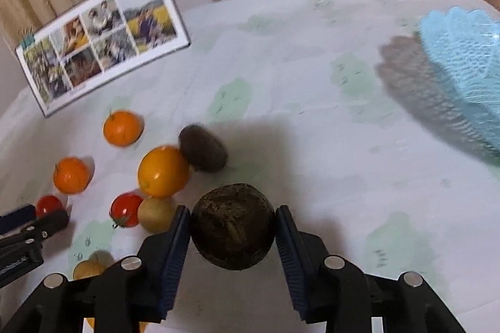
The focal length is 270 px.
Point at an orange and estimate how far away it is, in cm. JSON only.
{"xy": [164, 168], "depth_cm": 18.0}
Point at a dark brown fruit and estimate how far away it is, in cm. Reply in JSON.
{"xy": [232, 221], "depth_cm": 11.0}
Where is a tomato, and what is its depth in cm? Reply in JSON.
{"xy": [125, 206], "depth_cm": 17.7}
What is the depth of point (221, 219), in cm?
11.1
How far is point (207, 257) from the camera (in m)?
0.114
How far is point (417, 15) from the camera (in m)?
0.288
